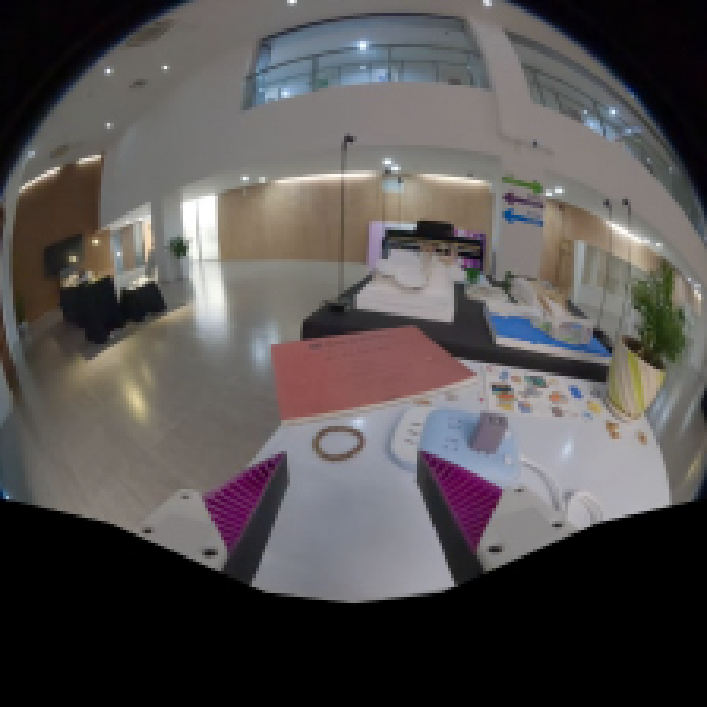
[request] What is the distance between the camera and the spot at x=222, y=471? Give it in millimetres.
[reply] 1193
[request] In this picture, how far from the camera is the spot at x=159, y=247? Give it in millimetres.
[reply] 4065
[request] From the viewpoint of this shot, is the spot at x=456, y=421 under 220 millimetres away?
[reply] no
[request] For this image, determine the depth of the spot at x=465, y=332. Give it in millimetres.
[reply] 786
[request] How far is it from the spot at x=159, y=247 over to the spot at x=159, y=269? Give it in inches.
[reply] 18.4
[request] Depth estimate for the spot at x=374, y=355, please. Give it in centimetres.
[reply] 59.8
